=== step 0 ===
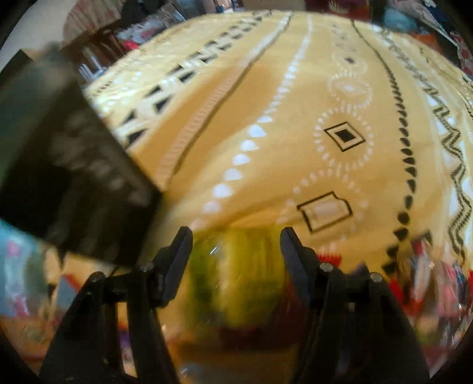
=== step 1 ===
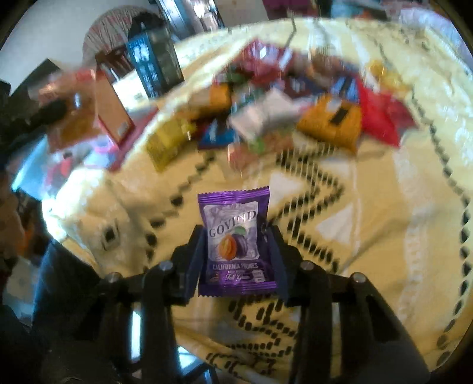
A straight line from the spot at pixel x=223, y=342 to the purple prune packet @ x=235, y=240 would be 3.6 inches long.
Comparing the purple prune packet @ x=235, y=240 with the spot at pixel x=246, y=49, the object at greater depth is the spot at pixel x=246, y=49.
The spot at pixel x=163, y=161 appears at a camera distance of 9.3 inches.
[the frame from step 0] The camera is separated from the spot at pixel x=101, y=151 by 3.9 inches.
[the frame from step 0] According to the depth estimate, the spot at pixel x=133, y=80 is 13.4 inches from the camera.
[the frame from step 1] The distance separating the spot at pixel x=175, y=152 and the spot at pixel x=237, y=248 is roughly 7.0 inches.
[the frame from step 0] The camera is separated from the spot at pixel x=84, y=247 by 3.6 inches.
